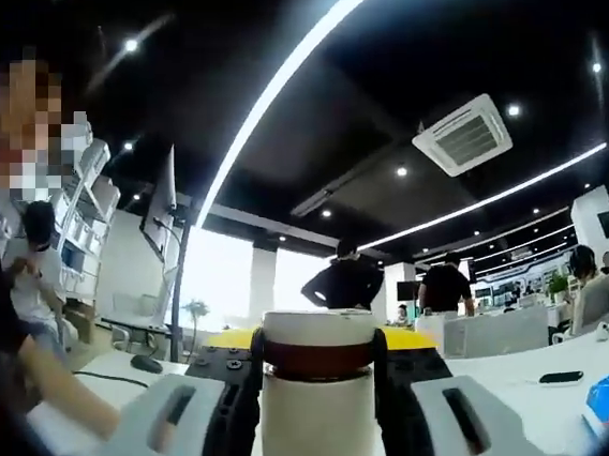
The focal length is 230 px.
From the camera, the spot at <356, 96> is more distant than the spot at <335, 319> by 1.87 m.
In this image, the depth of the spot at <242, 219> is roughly 4.33 m.
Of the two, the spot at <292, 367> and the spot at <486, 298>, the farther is the spot at <486, 298>.
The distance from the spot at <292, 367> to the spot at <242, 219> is 4.41 m.
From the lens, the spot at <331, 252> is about 5.60 m away.
